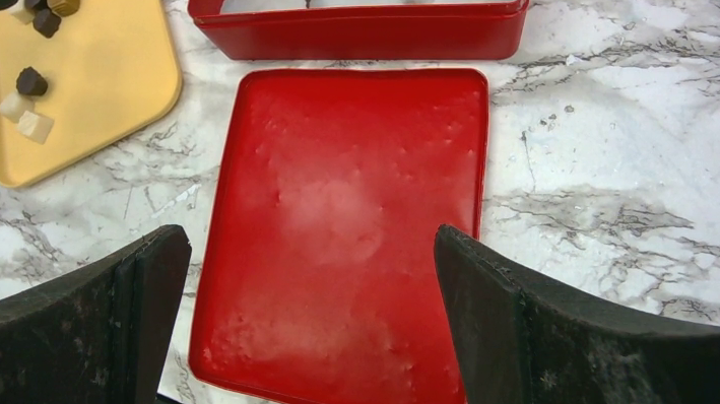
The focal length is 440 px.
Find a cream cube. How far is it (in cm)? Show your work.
Position in the image: (36, 124)
Edges: (19, 119), (49, 132)
Apparent size = √((49 - 19)² + (132 - 119)²) = 33 px
Actual size ≈ 3.0 cm
Distance from the camera = focal length × actual size / apparent size = 440 × 3.0 / 33 = 40.0 cm
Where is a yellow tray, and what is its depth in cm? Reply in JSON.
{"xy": [108, 61], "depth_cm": 43.9}
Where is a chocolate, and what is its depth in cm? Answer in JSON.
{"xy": [33, 85], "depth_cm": 43.6}
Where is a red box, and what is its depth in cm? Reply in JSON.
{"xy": [406, 30], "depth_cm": 30.7}
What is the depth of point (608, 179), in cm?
28.5
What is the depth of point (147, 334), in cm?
11.6
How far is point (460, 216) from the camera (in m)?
0.305
